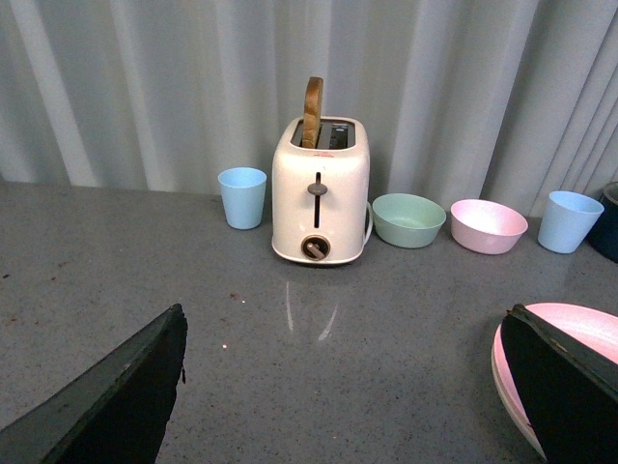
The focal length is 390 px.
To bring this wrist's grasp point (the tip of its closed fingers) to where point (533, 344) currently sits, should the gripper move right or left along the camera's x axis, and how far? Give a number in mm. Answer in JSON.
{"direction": "right", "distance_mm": 42}

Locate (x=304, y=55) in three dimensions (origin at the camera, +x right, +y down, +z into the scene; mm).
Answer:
(-7, -295, 622)

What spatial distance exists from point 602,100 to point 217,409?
0.707m

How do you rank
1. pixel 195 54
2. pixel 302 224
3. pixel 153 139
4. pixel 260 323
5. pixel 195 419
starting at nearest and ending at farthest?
pixel 195 419 → pixel 260 323 → pixel 302 224 → pixel 195 54 → pixel 153 139

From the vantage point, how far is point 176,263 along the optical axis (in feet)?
1.859

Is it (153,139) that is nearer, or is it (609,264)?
(609,264)

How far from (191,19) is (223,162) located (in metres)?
0.237

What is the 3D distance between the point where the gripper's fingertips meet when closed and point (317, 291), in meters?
0.423

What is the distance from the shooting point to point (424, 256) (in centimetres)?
60.4

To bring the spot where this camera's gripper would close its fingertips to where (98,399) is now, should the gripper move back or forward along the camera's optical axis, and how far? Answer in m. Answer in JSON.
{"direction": "back", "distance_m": 0.036}

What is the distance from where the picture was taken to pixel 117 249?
0.596 m

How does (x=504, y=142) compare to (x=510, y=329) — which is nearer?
(x=510, y=329)

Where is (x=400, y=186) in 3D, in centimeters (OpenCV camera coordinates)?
(17.1, -9.7, 72.3)

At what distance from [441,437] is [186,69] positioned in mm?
658

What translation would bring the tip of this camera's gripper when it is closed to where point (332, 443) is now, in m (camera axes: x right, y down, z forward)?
(0.012, 0.160, 0.237)

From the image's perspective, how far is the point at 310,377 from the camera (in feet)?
1.310

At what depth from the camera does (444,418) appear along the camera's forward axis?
364 millimetres

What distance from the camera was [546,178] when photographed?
2.249 ft

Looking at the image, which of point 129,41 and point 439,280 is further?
point 129,41

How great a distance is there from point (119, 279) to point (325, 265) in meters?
0.292

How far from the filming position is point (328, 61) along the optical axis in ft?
2.052

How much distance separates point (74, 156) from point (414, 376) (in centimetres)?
72.4

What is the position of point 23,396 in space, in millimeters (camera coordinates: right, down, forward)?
(-278, 155, 372)

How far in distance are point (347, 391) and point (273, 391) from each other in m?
0.074

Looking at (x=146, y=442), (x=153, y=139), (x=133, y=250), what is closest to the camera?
(x=146, y=442)

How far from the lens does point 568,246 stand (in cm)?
61.6

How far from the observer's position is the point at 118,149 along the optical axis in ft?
2.483
